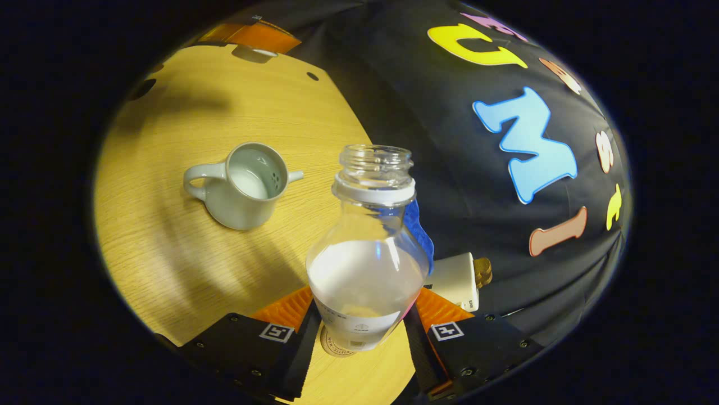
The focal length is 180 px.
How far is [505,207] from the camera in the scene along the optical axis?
1.250 feet

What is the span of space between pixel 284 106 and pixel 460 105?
0.434m

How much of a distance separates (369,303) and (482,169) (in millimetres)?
472

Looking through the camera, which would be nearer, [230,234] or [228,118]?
[230,234]

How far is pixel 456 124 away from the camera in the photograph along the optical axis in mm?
375

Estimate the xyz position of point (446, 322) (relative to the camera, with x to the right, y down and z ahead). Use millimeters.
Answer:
(47, 72, 71)

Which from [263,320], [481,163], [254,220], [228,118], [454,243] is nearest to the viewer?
[263,320]

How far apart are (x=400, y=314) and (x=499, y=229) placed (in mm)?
501

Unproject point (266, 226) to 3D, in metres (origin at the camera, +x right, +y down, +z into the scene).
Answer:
(-0.115, 0.027, 0.194)

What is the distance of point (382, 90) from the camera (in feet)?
1.385

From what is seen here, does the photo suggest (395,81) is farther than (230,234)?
Yes

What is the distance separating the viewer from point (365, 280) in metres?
0.077

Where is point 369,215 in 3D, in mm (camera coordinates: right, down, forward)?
(4, 4, 78)

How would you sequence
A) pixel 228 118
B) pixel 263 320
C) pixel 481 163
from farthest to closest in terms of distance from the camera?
1. pixel 481 163
2. pixel 228 118
3. pixel 263 320

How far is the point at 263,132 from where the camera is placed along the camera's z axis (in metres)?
0.234

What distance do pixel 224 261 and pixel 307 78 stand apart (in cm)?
58.1

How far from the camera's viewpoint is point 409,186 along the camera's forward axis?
75 mm

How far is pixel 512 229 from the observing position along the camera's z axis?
0.389 metres

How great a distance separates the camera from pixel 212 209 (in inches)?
4.94

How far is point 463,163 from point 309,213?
40.0 centimetres

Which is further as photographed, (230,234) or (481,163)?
(481,163)

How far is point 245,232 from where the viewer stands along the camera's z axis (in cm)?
17.0

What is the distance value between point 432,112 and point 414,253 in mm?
467
